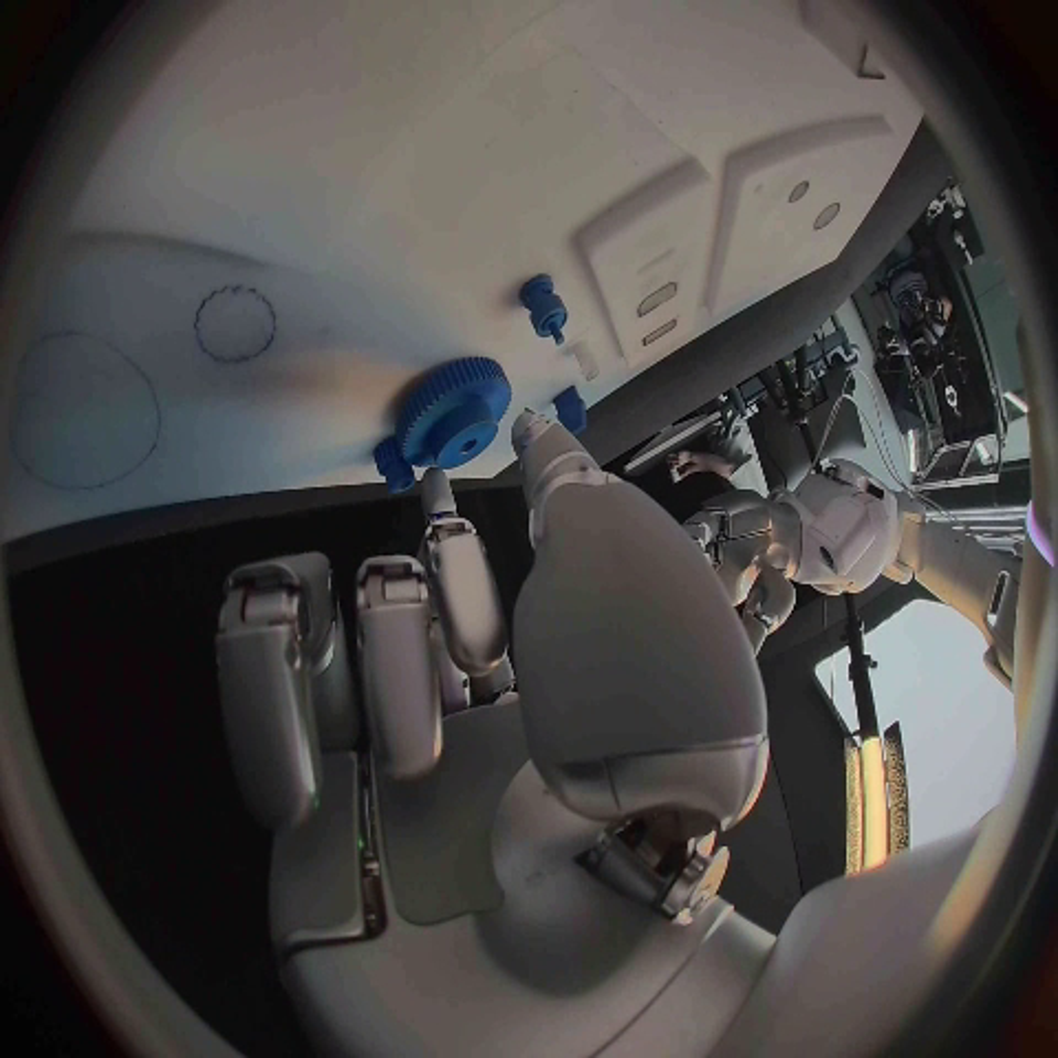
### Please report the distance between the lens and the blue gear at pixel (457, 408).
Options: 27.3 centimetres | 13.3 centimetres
13.3 centimetres

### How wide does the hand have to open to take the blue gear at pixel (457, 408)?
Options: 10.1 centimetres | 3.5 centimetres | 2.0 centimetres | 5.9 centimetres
5.9 centimetres

